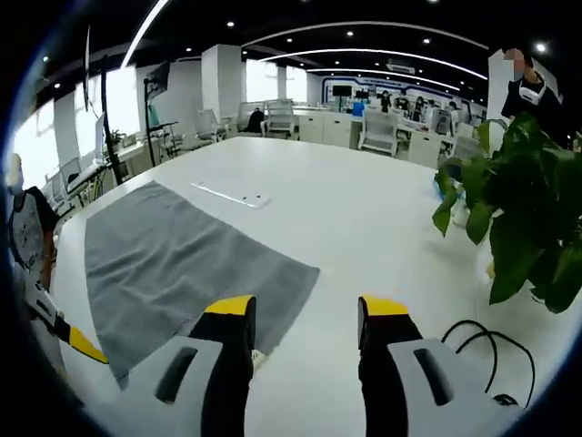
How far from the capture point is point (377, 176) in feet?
1.879

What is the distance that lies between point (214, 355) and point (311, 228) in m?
0.308

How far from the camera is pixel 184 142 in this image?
2.828 m

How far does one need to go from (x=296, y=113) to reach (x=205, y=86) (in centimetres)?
262.6

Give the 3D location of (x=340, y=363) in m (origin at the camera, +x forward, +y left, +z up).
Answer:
(0.154, -0.041, -0.158)

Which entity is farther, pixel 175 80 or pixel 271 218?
pixel 175 80

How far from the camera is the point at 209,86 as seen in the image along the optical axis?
3.345m

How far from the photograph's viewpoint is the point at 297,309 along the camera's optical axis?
0.216 metres

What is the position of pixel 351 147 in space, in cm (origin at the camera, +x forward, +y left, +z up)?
(248.2, -69.0, 89.6)

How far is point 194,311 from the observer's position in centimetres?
19.9

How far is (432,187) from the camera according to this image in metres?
0.521

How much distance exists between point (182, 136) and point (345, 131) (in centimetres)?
294.2

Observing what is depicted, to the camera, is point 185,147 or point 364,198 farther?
point 185,147

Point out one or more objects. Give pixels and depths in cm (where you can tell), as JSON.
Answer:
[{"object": "leafy potted plant", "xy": [523, 209]}, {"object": "white table", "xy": [364, 218], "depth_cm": 37.6}]

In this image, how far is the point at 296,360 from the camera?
6.30 inches

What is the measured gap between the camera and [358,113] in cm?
282.1

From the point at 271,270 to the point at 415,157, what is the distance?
241.5cm

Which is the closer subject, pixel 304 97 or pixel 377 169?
pixel 377 169
